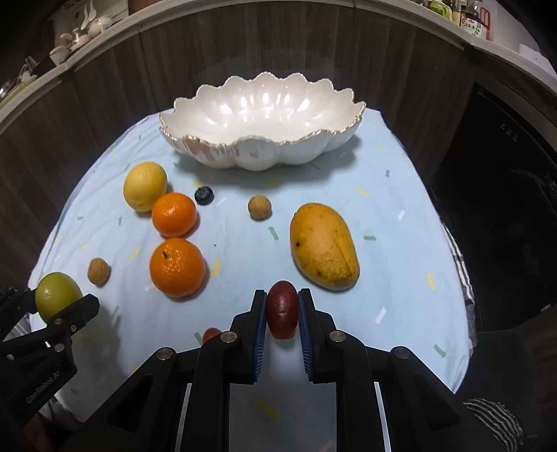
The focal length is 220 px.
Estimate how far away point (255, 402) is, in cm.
11.3
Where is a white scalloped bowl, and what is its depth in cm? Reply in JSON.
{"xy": [256, 124], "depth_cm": 31.3}
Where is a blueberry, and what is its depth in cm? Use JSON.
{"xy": [204, 195], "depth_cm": 21.3}
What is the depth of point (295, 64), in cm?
43.2
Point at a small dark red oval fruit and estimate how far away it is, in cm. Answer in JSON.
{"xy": [281, 297], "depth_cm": 11.0}
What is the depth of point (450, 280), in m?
0.154
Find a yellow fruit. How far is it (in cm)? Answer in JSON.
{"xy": [322, 245], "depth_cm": 15.2}
